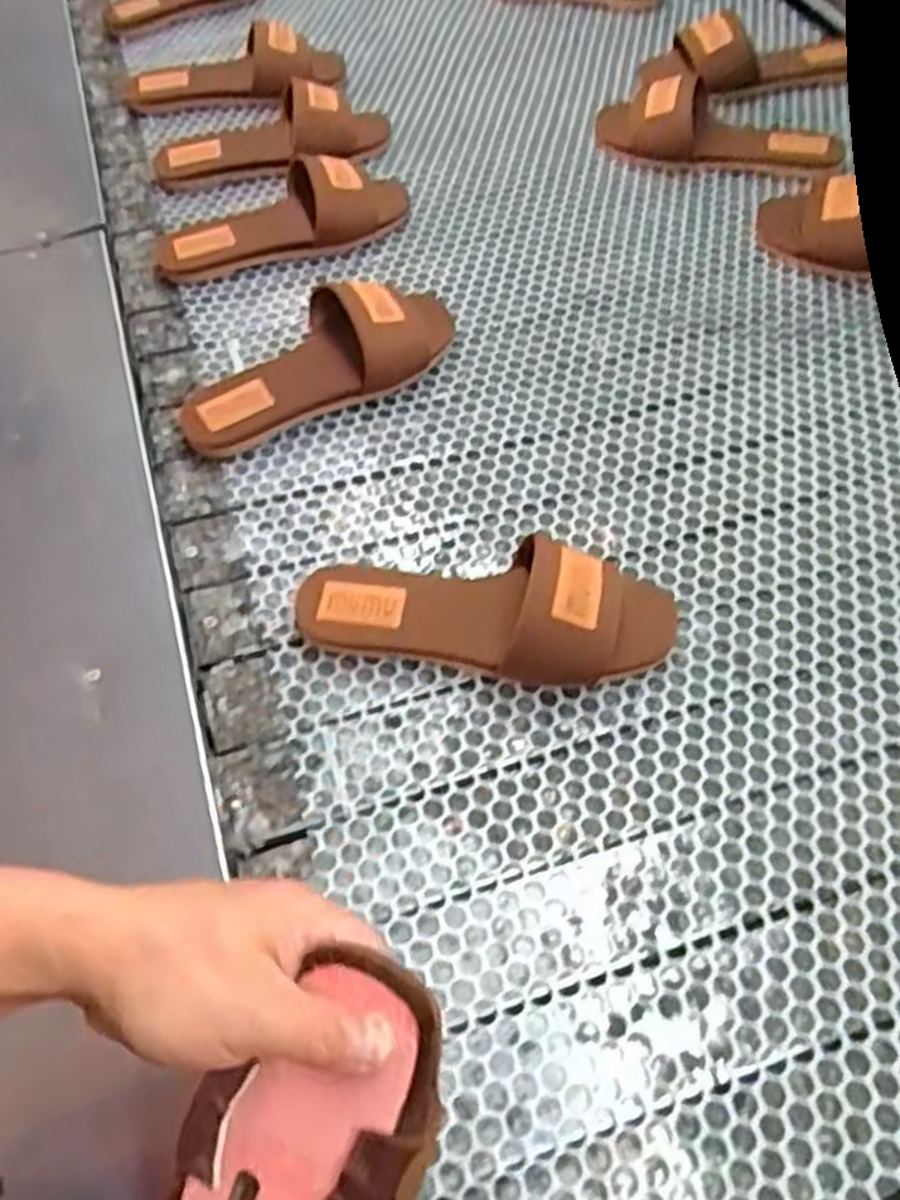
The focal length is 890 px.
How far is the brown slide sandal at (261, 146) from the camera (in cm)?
93.6
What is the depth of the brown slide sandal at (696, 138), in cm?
89.6
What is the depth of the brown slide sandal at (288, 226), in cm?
85.3
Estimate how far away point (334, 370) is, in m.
0.697
